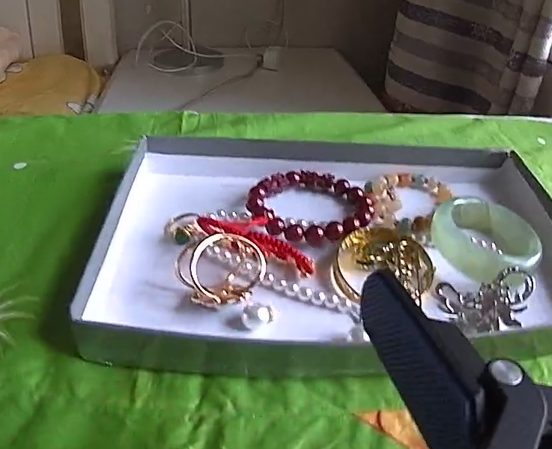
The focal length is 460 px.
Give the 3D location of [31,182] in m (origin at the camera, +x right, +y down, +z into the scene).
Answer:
(-0.177, -0.027, 0.301)

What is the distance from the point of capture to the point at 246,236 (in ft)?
0.778

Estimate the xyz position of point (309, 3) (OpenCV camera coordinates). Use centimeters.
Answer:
(9.6, -50.4, 98.9)

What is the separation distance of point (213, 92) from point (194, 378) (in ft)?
2.239

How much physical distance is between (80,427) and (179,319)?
2.95 inches

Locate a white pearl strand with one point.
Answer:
(293,288)

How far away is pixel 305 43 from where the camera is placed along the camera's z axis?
3.438 ft

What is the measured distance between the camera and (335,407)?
19.9 centimetres

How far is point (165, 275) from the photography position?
250 mm

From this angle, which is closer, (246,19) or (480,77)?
(480,77)

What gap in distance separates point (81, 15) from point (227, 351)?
0.943 meters

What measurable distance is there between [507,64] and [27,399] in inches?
27.27

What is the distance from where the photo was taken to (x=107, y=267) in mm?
231

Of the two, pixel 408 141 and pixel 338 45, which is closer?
pixel 408 141

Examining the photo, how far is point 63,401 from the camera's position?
7.14 inches

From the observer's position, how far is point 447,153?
1.100 feet

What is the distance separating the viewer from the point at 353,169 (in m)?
0.335

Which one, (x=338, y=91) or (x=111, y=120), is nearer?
(x=111, y=120)
